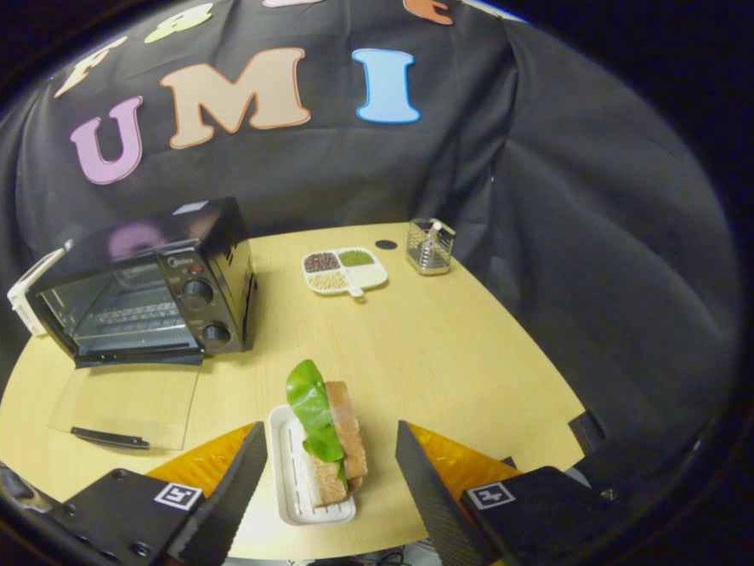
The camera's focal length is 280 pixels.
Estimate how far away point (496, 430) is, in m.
0.264
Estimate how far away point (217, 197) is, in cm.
63.1
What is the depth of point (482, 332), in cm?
40.1
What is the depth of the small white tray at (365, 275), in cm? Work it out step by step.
Actual size ≈ 16.0 cm
Edges: (305, 277), (385, 269)
Apparent size = √((385 − 305)² + (277 − 269)²) = 80 px
Depth = focal length × actual size / apparent size = 280 × 16.0 / 80 = 56.0 cm
